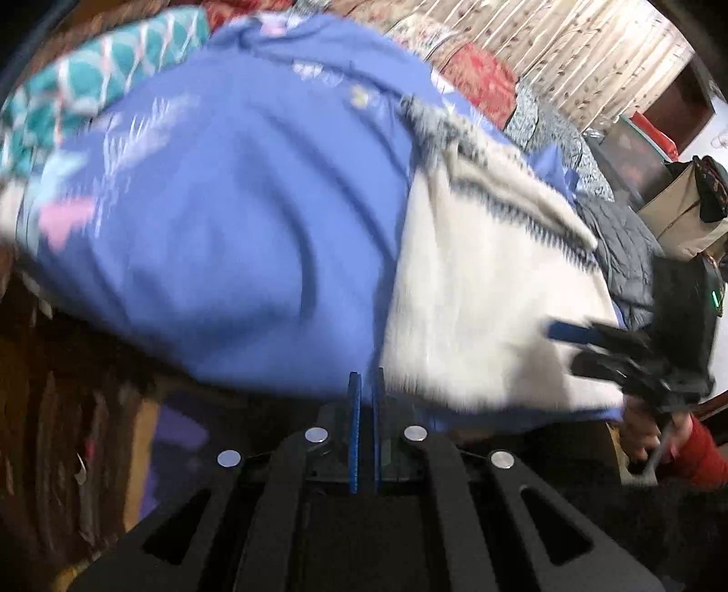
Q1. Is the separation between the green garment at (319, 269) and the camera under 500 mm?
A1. No green garment in this image

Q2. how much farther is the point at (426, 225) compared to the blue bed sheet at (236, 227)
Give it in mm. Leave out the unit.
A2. 47

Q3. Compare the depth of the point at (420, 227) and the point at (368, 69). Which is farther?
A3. point at (368, 69)

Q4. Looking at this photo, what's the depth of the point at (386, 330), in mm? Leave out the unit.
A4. 211

